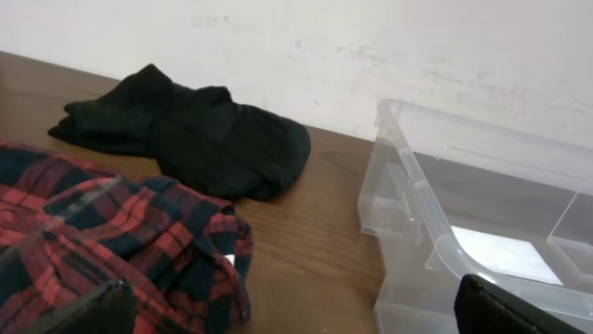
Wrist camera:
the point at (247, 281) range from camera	11.7 inches
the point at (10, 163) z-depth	11.1 inches
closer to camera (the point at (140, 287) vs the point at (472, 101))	The point at (140, 287)
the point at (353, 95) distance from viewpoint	23.3 inches
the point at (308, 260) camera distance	13.2 inches
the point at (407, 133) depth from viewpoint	15.6 inches
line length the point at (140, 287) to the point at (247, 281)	4.6 inches
